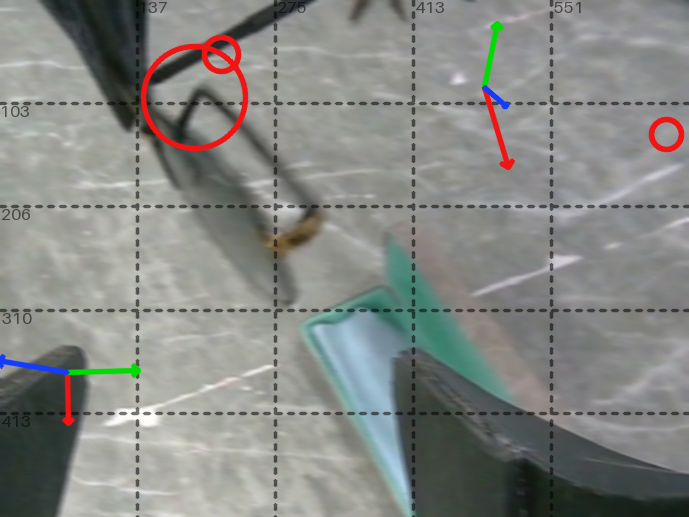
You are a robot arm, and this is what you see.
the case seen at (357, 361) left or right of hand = Right
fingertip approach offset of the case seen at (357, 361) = 0.142 metres
